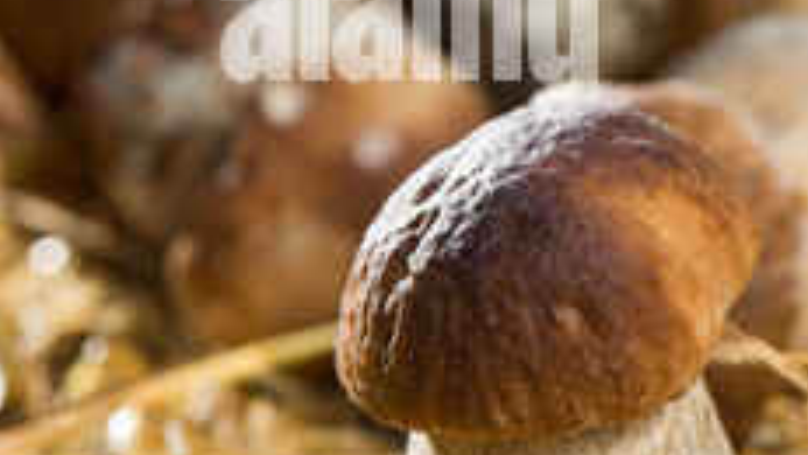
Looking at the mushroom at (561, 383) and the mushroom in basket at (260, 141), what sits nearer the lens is the mushroom.
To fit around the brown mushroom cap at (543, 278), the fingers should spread 71 mm.
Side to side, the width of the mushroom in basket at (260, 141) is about 70 mm.
